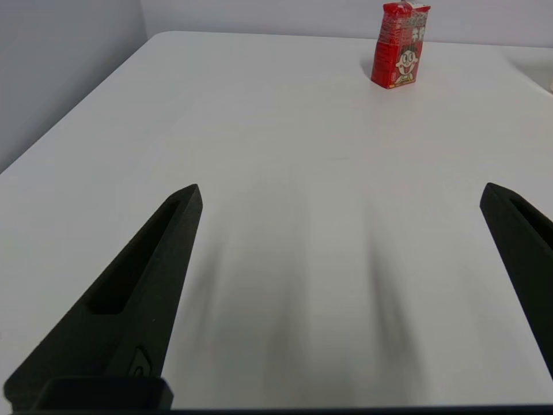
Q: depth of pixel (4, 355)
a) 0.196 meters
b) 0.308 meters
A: a)
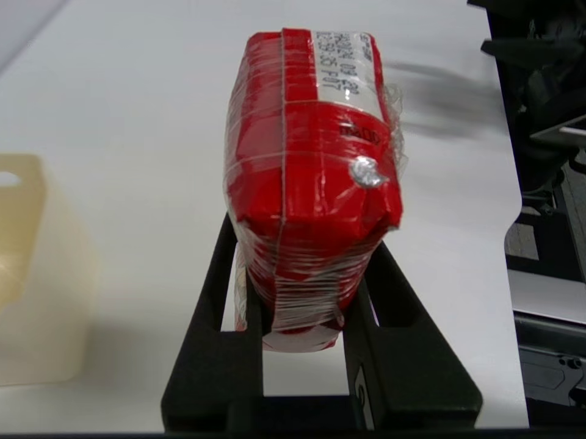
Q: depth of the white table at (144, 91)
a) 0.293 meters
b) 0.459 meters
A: b)
